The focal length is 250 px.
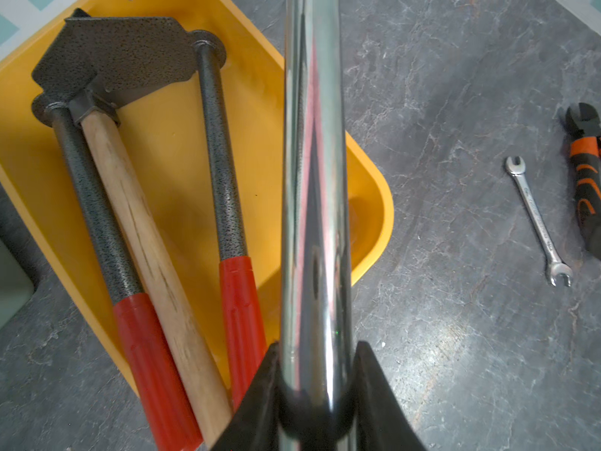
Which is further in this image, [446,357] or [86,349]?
[86,349]

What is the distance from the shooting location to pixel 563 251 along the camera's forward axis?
24.8 centimetres

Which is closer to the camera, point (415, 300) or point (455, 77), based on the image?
point (415, 300)

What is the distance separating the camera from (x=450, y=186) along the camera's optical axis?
267 millimetres

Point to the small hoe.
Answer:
(313, 195)

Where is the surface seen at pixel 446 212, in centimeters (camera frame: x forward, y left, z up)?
(26.4, -16.0, 1.3)

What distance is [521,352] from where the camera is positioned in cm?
24.1

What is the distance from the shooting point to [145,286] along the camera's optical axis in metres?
0.217

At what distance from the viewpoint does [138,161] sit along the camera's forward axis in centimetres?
30.0

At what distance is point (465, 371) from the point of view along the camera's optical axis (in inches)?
9.63

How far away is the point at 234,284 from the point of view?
192 mm

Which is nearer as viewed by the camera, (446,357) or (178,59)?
(446,357)

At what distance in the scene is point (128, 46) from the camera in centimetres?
25.6

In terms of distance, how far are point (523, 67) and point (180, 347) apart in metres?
0.443

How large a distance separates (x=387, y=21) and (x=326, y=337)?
0.364 meters

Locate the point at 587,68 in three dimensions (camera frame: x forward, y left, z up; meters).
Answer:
(0.267, -0.338, 0.173)

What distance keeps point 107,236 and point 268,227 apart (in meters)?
0.138

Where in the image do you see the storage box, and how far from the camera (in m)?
[377, 203], 0.209 m

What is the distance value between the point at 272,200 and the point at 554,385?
335mm
